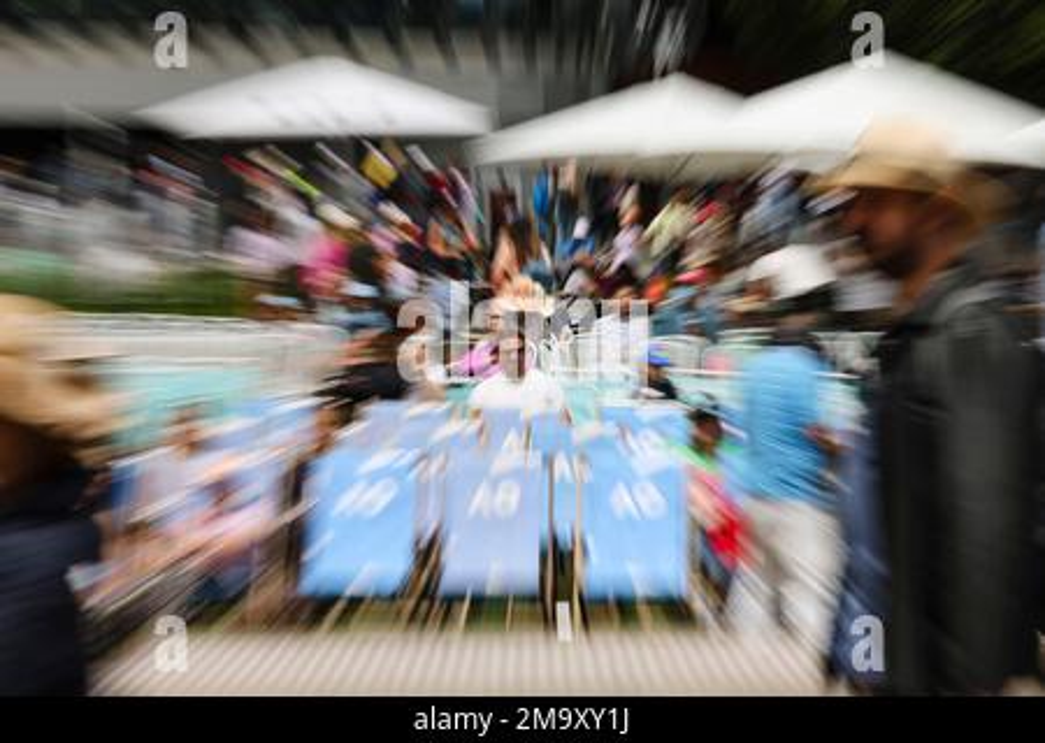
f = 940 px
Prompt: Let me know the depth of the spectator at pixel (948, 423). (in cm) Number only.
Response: 178.2

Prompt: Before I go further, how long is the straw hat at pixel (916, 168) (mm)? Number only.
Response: 342

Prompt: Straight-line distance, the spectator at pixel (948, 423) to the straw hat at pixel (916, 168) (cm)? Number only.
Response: 58.7

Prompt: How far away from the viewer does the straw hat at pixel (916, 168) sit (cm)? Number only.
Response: 201.6

